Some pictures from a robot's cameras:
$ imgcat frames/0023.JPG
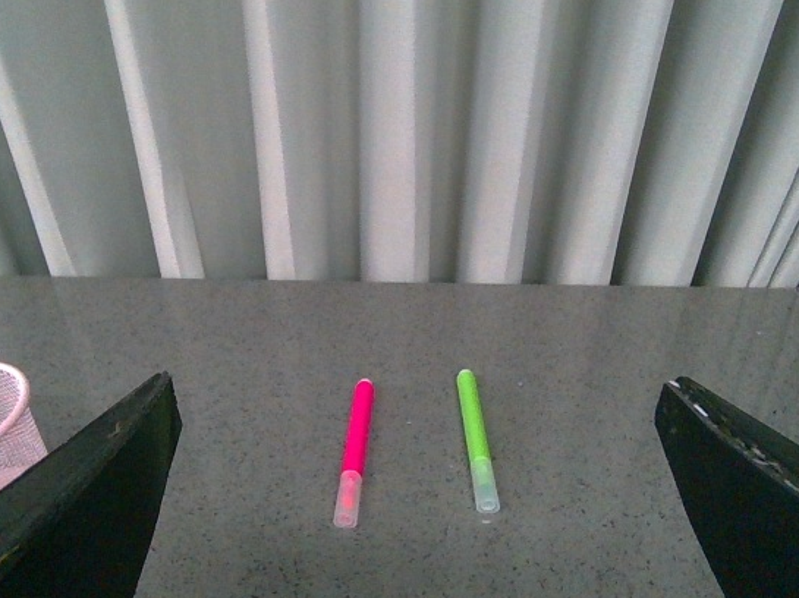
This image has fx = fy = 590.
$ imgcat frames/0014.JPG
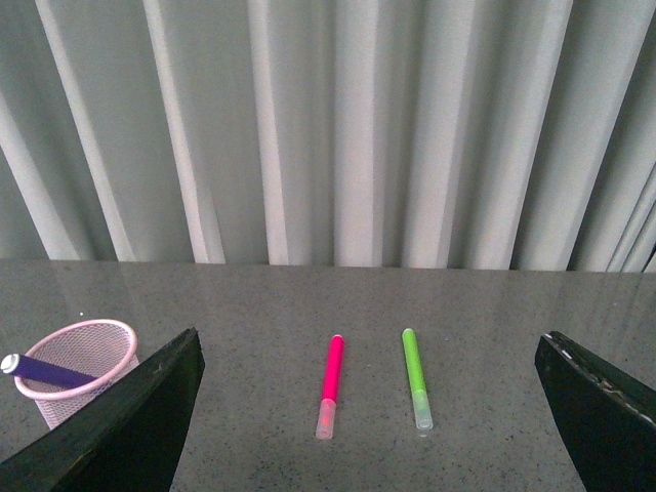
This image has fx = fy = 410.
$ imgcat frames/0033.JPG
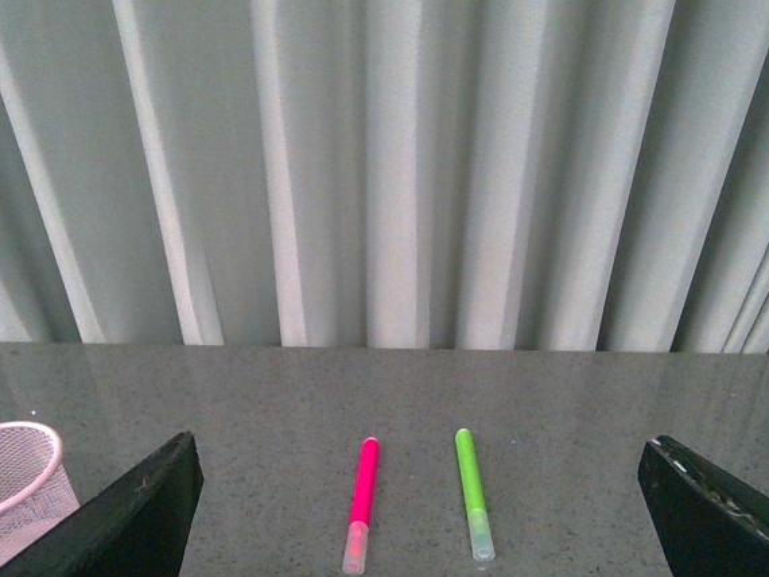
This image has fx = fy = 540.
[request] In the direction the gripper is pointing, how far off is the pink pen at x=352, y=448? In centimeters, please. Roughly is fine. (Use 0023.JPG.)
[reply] 22 cm
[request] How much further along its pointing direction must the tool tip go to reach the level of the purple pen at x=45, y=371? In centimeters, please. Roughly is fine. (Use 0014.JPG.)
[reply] 14 cm
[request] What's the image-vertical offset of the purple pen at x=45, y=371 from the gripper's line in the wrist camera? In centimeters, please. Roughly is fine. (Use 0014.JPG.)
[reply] Down: 16 cm
